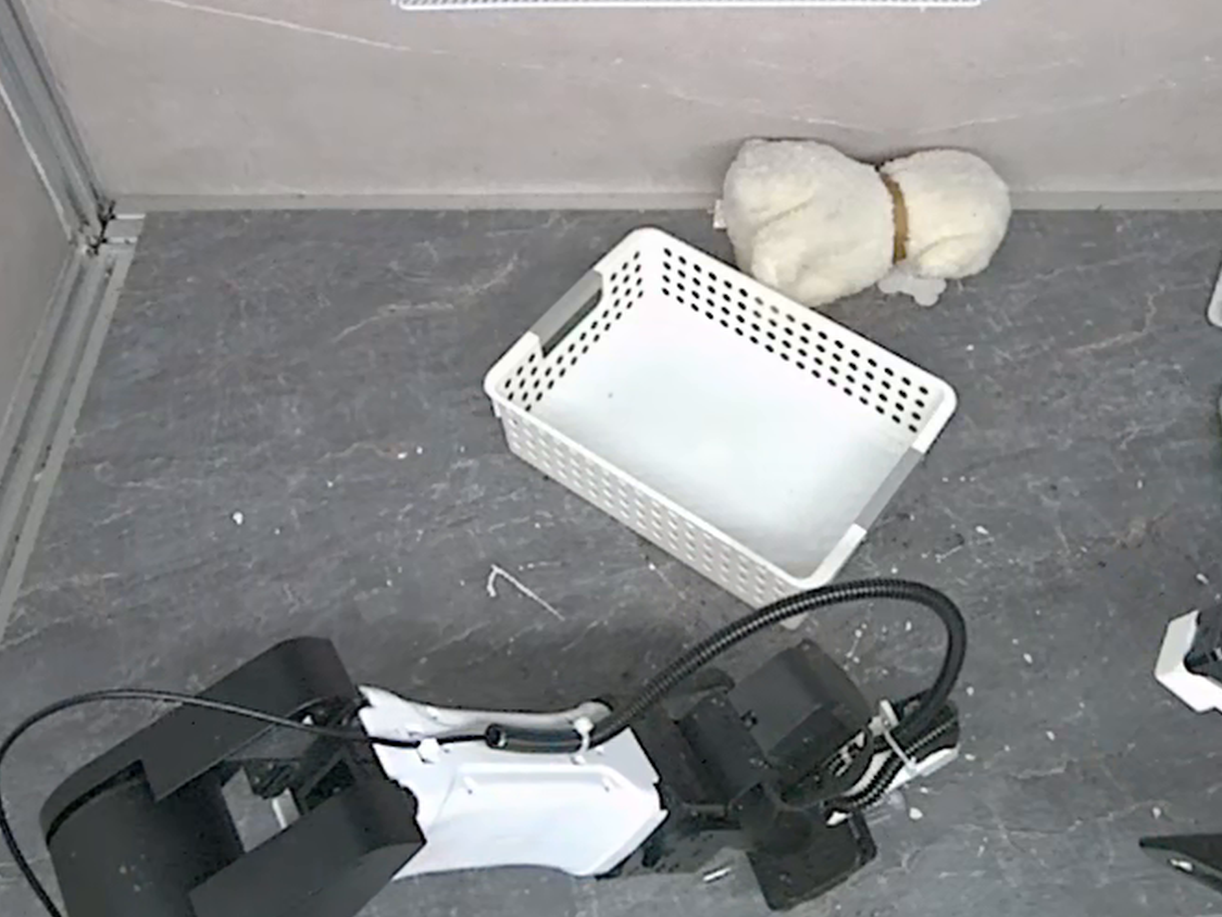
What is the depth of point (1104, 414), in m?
1.089
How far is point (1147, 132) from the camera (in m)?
1.213
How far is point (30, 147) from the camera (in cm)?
117.8
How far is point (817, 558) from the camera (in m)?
0.912
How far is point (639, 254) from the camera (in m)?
1.105
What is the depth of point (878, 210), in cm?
110.4
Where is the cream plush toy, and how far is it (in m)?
(819, 223), 1.088 m
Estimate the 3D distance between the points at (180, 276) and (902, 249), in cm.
62.6
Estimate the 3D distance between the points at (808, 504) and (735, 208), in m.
0.248
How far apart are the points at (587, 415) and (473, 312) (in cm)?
15.2
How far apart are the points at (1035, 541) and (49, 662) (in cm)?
72.1
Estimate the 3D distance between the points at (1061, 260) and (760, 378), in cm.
31.2
